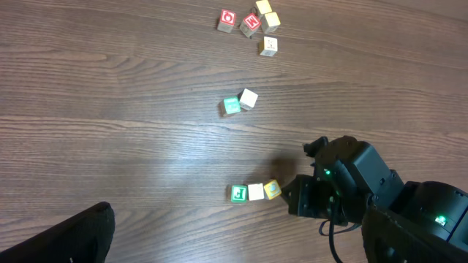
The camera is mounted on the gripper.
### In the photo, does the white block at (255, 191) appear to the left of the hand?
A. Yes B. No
B.

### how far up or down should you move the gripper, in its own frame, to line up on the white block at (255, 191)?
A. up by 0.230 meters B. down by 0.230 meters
B.

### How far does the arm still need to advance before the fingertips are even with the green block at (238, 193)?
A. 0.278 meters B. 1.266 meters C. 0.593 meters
A.

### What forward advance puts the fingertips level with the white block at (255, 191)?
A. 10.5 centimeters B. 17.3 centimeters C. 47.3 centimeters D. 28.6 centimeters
D.

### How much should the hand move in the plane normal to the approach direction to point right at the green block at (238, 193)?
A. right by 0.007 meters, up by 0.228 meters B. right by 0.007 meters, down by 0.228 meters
B.

